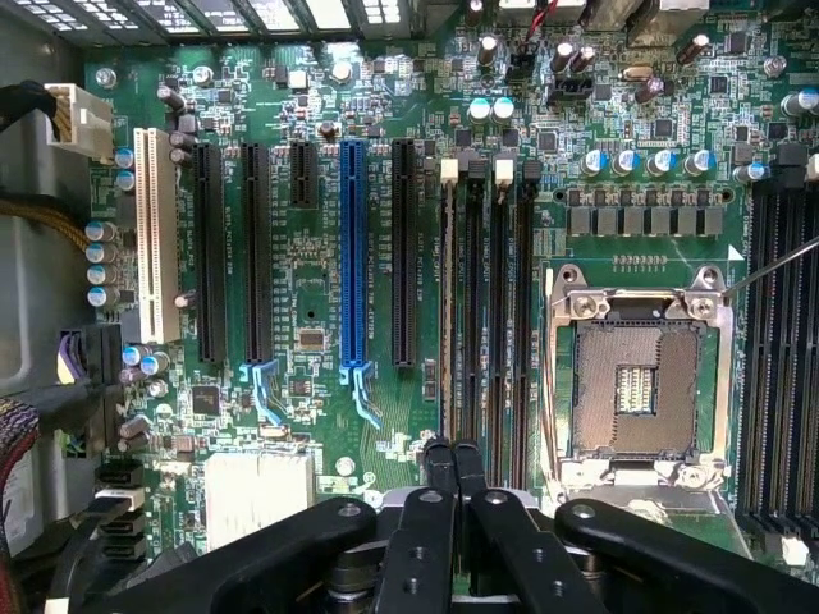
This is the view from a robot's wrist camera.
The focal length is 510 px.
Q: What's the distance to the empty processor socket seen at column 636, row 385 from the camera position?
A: 20.7 centimetres from the camera.
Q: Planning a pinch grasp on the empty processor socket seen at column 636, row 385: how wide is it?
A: Around 4.9 centimetres, I'd say.
